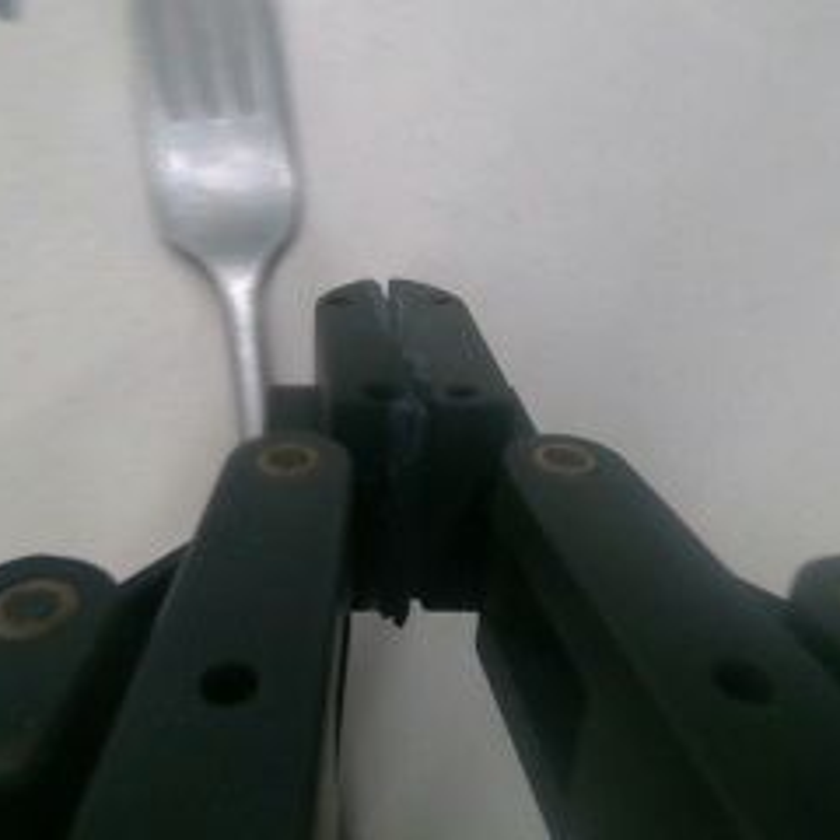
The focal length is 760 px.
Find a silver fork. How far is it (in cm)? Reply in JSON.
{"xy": [222, 166], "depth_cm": 12.3}
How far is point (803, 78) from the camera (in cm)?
13.5
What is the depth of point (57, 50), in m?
0.12
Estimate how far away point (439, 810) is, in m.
0.13
